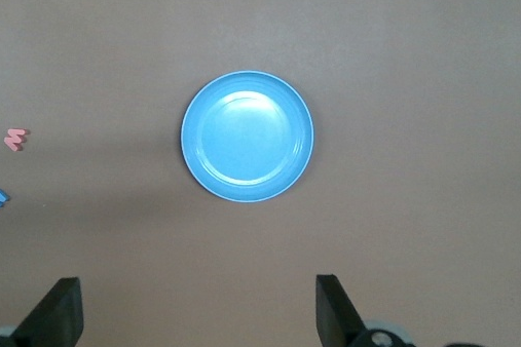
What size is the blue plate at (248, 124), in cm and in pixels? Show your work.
True size ≈ 19.7 cm
Opposite edges: (181, 136), (312, 136)
Apparent size = 312 - 181 = 131 px
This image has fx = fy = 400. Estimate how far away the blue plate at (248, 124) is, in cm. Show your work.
Depth = focal length · true size / apparent size = 400 · 19.7 / 131 = 60.2 cm
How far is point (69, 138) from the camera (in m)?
0.605
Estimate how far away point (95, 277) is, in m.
0.632
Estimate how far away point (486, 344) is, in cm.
67.2
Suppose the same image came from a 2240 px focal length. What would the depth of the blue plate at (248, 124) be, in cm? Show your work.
Depth = focal length · true size / apparent size = 2240 · 19.7 / 131 = 336.9 cm
